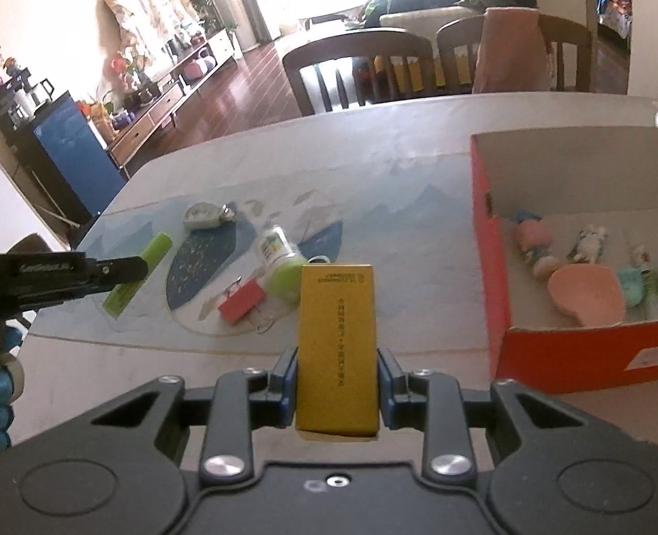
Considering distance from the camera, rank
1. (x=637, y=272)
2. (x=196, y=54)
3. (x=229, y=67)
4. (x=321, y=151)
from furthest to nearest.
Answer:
1. (x=229, y=67)
2. (x=196, y=54)
3. (x=321, y=151)
4. (x=637, y=272)

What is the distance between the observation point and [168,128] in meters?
2.985

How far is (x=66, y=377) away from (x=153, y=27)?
3658mm

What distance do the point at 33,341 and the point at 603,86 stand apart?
2.859 meters

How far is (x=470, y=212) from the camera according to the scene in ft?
1.304

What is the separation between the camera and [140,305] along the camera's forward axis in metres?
0.456

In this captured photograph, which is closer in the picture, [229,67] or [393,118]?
[393,118]

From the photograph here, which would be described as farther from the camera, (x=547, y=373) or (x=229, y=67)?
(x=229, y=67)

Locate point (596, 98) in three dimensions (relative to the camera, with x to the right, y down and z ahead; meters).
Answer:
(0.440, -0.280, 0.478)

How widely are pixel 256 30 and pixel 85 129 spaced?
297.4cm

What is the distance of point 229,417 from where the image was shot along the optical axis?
0.073 metres

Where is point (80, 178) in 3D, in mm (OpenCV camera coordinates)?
(-1559, -552, 1999)

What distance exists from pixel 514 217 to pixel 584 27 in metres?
0.796

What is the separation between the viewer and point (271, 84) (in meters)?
3.073

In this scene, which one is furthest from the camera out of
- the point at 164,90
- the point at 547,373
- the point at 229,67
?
the point at 229,67

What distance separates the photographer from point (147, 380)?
0.373 meters

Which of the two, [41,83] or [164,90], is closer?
[41,83]

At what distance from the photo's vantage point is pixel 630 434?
20.2 centimetres

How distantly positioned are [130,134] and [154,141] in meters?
0.411

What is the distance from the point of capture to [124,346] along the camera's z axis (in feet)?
1.372

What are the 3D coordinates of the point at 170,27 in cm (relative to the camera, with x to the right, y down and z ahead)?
(-158.7, -237.0, 303.4)

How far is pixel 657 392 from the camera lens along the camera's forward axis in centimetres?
21.0

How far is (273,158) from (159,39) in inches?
135.35
